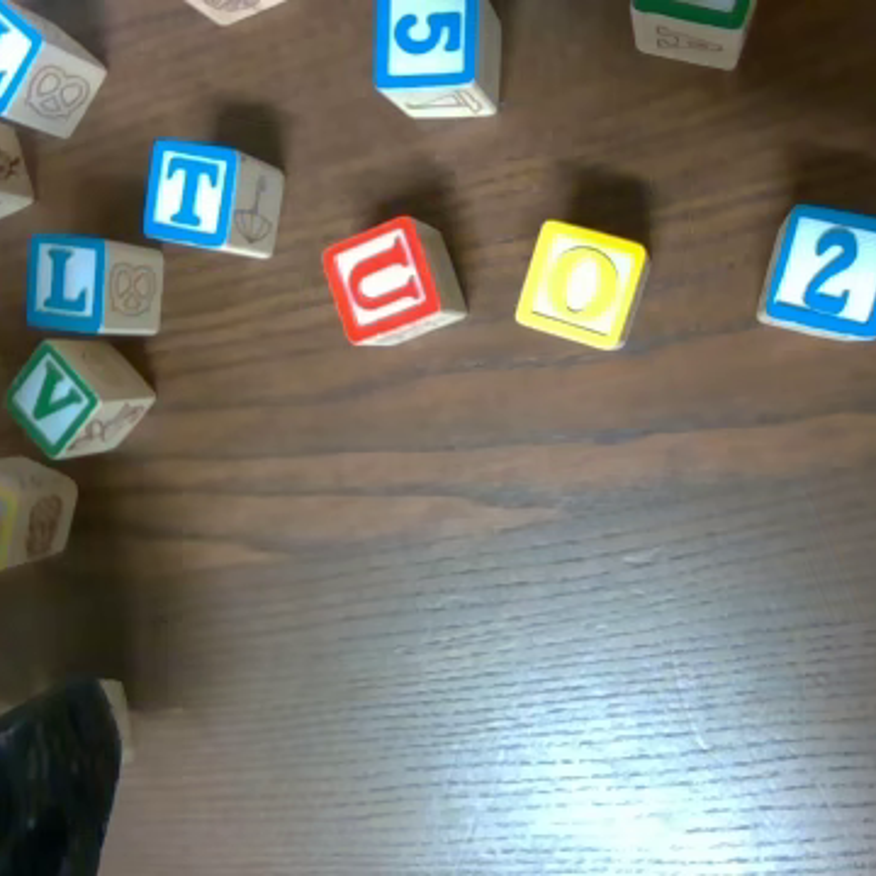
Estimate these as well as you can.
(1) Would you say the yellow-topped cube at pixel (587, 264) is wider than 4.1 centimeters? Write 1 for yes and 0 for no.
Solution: 0
